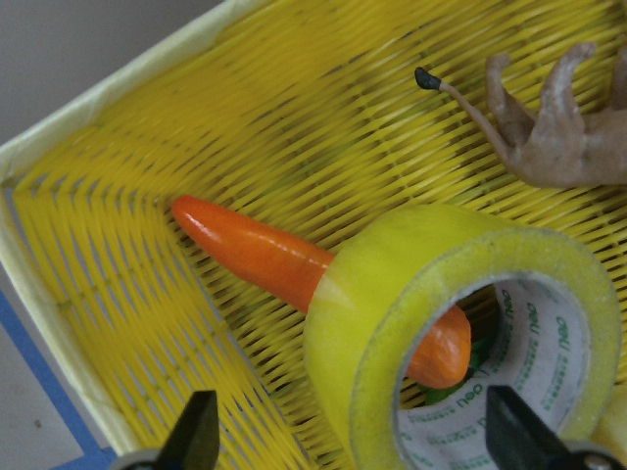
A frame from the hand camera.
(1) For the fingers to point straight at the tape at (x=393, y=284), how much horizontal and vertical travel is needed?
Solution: right 13 mm, up 44 mm
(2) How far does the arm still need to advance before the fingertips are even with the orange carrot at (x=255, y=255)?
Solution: 33 mm
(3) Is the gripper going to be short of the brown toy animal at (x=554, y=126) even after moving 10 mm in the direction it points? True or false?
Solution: true
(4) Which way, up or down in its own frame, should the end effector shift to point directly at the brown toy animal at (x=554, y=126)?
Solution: up
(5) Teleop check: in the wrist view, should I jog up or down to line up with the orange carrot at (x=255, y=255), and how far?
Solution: up 46 mm
